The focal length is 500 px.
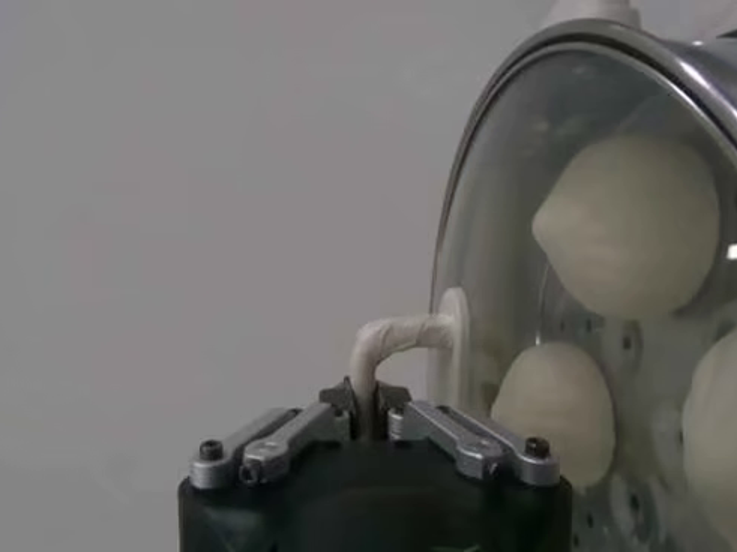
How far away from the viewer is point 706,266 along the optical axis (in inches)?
8.75

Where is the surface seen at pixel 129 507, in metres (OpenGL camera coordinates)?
(-0.228, -0.221, -0.452)

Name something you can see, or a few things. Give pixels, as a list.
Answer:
- handle (403, 338)

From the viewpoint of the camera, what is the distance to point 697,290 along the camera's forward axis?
0.228 m

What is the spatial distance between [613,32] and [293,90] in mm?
401

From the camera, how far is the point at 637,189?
0.205m

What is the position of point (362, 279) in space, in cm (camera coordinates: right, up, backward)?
(-0.7, -0.4, -49.7)

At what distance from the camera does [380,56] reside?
51.3 cm

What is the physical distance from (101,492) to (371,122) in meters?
0.448

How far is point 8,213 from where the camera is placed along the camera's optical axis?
45.2cm

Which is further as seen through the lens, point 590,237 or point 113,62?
point 113,62

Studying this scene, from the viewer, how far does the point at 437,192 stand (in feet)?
1.676

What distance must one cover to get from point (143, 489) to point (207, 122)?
364 mm

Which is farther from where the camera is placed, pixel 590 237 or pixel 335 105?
pixel 335 105

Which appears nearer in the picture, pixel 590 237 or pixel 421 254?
pixel 590 237

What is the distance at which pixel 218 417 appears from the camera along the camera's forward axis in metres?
0.469

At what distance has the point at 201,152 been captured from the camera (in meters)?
0.483

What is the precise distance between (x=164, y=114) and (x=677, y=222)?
1.485 ft
